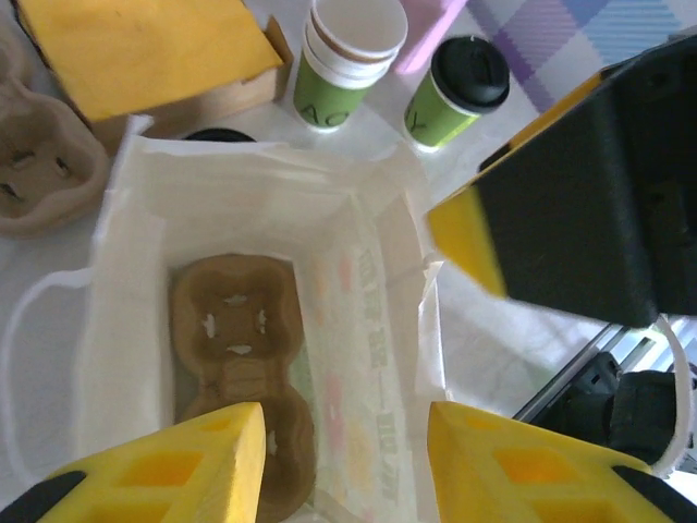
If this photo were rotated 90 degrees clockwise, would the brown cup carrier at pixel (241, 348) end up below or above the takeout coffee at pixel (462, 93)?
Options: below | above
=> above
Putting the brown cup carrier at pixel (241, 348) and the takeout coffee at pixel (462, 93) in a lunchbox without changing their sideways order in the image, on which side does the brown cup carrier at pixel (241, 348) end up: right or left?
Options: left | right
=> left
